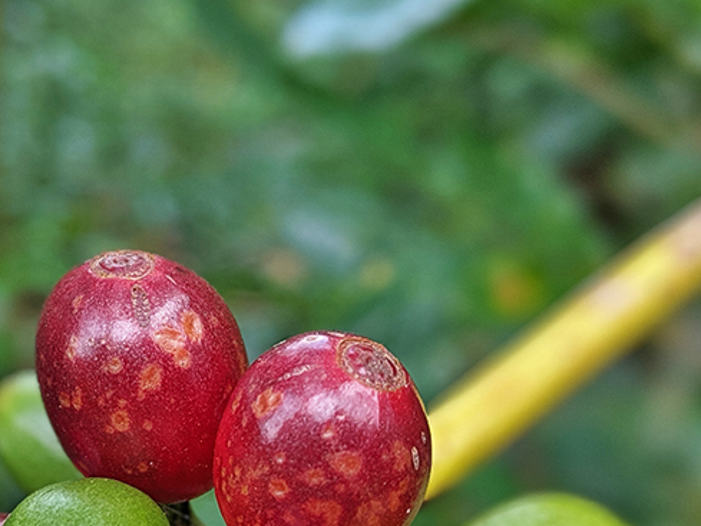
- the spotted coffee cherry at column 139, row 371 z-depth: 0.084 meters
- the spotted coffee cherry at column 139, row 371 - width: 0.012 meters
